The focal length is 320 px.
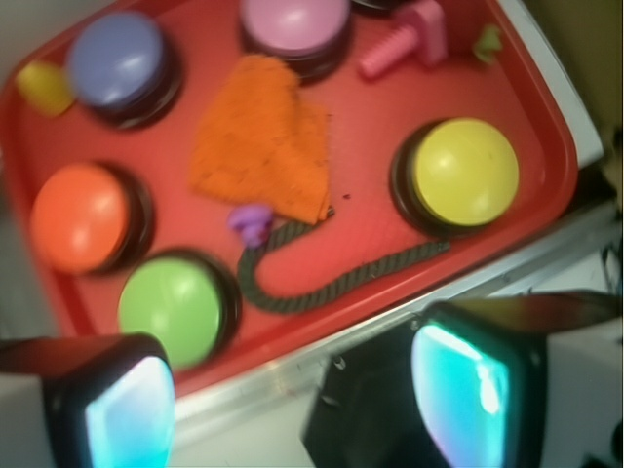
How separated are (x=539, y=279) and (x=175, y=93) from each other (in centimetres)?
31.2

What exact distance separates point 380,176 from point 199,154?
13.3 centimetres

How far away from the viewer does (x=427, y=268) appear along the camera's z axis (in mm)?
227

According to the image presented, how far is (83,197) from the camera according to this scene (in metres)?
0.211

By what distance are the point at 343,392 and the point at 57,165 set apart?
284 mm

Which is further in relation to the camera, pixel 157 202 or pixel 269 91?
pixel 157 202

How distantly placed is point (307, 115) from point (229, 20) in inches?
4.38

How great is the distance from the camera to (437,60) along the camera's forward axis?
22.5cm

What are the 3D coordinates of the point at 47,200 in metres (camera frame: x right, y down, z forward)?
(-0.171, -0.026, 0.210)

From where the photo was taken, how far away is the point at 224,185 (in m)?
0.231

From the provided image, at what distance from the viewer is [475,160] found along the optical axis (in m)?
0.200

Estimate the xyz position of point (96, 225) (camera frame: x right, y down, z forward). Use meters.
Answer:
(-0.134, -0.009, 0.210)

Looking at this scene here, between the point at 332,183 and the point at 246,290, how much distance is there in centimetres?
10.2

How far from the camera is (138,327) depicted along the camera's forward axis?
0.671ft

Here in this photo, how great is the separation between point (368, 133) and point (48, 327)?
11.65 inches

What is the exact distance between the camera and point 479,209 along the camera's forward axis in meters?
0.203

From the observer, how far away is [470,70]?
242mm

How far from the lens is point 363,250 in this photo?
23.8cm

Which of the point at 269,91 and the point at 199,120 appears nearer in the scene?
the point at 269,91

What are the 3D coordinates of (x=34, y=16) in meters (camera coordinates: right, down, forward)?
(-0.237, -0.202, 0.253)
